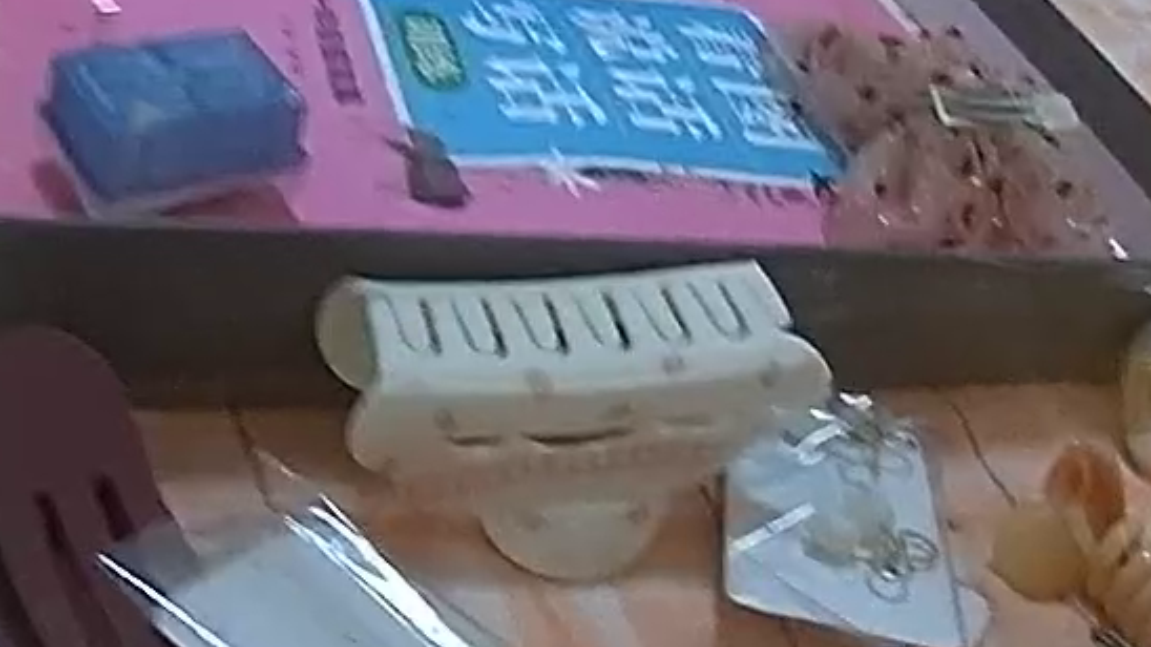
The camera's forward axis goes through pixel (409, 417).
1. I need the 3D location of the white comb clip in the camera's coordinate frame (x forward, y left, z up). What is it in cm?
[18.4, -1.9, -0.8]
